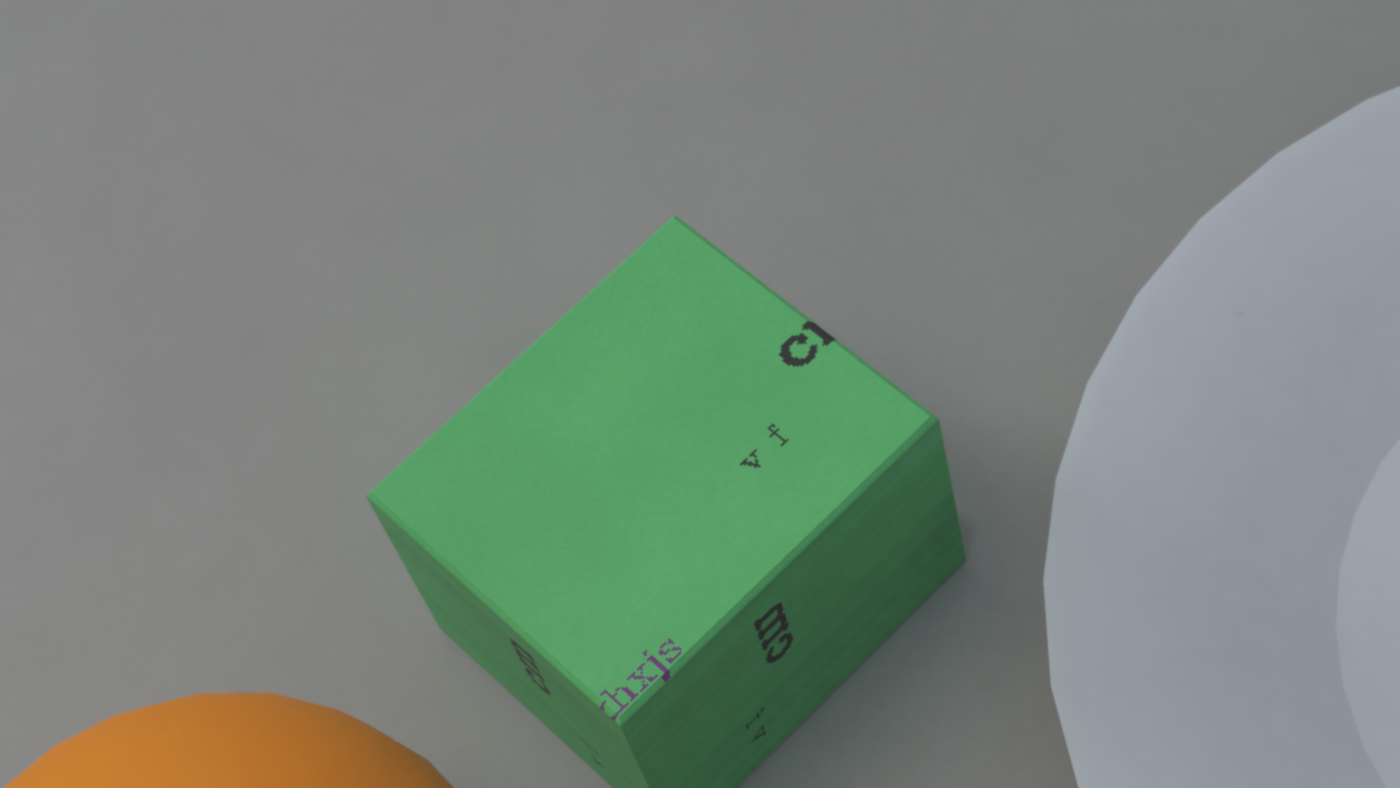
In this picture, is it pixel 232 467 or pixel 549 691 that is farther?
pixel 232 467

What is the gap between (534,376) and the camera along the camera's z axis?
0.416 metres

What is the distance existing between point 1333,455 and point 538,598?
0.406 feet

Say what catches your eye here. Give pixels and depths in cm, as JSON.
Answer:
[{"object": "box", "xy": [677, 519], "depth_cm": 40.0}]

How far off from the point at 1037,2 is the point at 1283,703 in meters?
0.140

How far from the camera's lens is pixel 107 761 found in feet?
1.201

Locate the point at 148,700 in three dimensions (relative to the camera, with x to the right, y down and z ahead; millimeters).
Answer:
(-87, 48, 451)

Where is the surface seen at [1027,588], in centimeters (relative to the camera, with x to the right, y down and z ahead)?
(5.0, 3.0, 43.6)

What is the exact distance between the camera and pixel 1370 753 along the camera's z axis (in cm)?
40.9

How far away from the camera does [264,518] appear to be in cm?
46.5

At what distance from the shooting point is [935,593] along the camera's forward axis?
0.438 m

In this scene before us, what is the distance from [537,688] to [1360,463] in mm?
128

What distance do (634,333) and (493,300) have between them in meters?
0.067

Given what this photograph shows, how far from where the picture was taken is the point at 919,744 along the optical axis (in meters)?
0.426

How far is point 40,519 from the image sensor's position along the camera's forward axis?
18.58 inches

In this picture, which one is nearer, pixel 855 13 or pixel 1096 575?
pixel 1096 575

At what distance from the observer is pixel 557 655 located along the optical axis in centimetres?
39.2

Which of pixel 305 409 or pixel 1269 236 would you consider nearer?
pixel 1269 236
